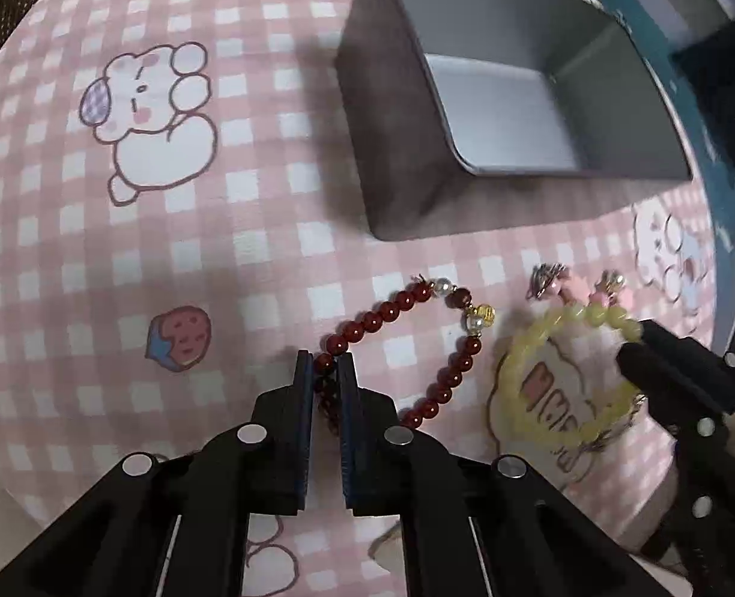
What's the range from the camera to the spot at (260,128)? Measure in m. 0.131 meters.
i need the depth for the pink checked table seen at (83,244)
Measure in m. 0.109 meters.
From where this photo was taken, how far away is the grey metal tin seen at (502,93)? Measure in m. 0.163 meters.
How much larger is the depth of the spot at (598,284) than that of the spot at (57,450)? Measure in m. 0.073 meters.
